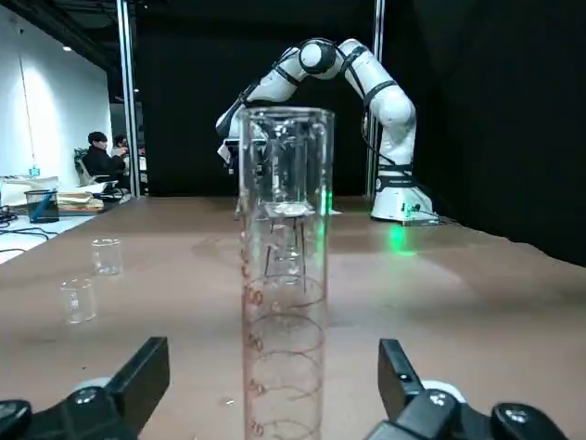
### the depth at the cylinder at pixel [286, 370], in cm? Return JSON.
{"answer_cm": 12.9}

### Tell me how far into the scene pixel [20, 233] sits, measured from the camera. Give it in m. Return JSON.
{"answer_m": 0.983}

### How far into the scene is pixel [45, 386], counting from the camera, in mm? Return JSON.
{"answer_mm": 345}

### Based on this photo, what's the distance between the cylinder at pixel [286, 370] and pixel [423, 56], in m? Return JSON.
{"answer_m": 1.503}

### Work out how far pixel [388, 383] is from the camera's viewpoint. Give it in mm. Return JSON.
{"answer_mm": 120}

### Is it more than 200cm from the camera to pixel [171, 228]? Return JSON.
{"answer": false}

